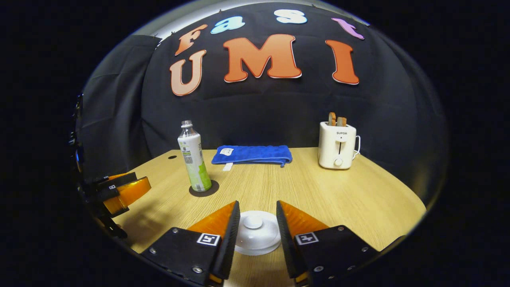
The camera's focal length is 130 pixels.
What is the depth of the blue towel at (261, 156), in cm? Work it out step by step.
Real size ≈ 35.0 cm
Edge pixels: (214, 156), (291, 156)
Size in pixels = 291 − 214 = 77 px
Distance = focal length × real size / size in pixels = 130 × 35.0 / 77 = 59.1 cm
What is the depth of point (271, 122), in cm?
61.8
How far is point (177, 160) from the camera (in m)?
0.60
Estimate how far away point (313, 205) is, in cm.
23.4
